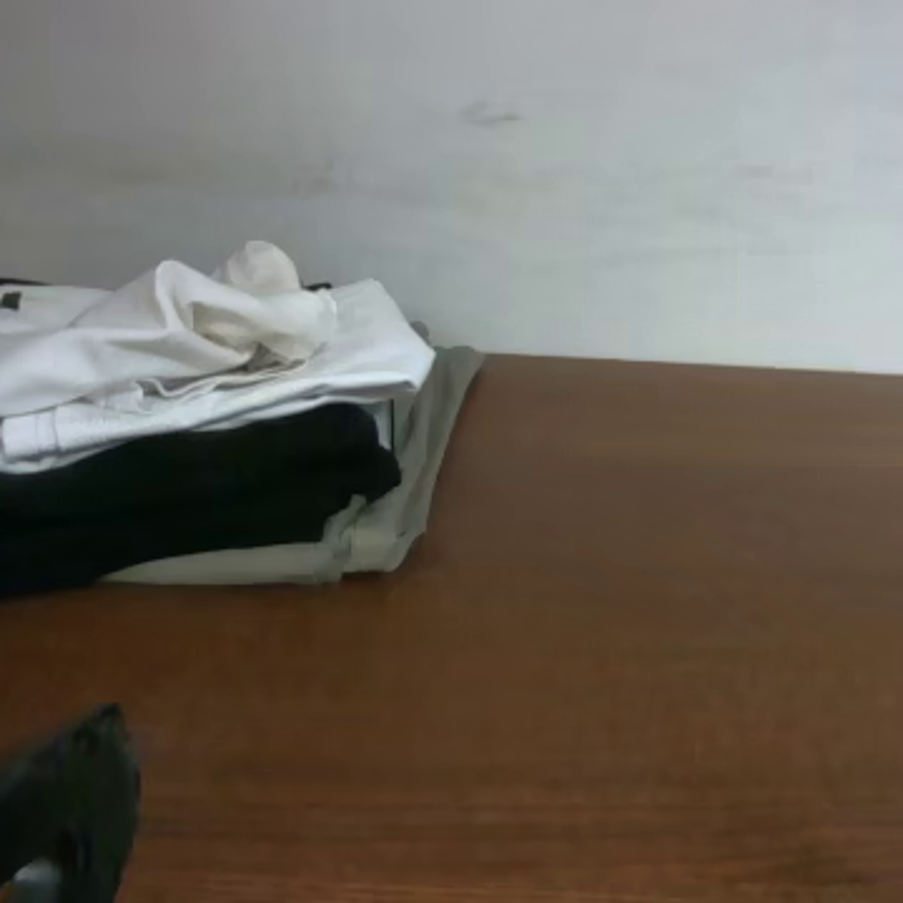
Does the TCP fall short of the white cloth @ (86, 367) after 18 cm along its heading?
Yes
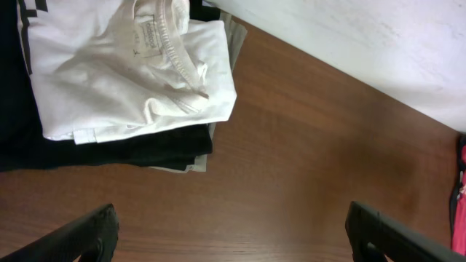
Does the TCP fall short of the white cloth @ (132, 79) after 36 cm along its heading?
No
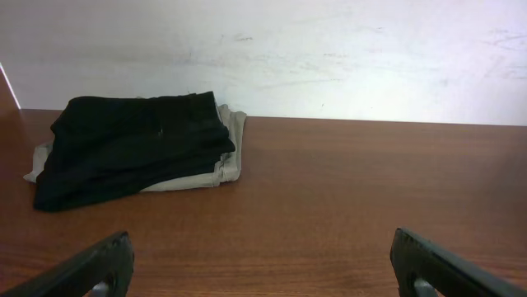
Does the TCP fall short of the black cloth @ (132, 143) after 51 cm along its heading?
No
